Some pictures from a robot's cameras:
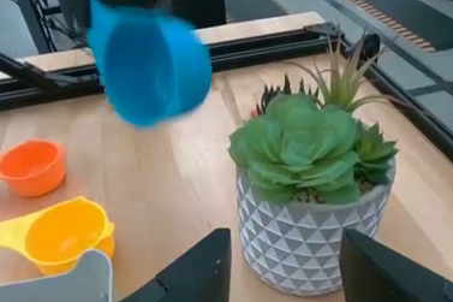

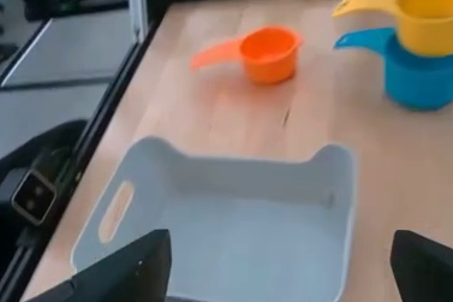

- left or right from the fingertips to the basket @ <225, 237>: Left
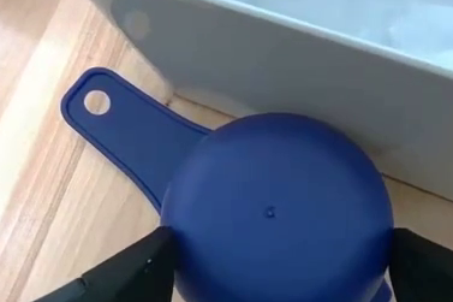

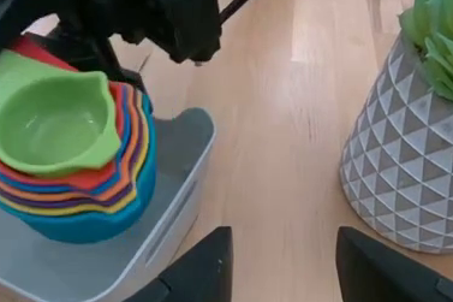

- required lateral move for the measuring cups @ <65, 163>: Left
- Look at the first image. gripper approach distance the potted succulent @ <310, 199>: 16.8 centimeters
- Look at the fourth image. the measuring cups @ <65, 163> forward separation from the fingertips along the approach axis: 5.9 centimeters
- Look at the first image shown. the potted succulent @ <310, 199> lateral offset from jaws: Right 3.3 centimeters
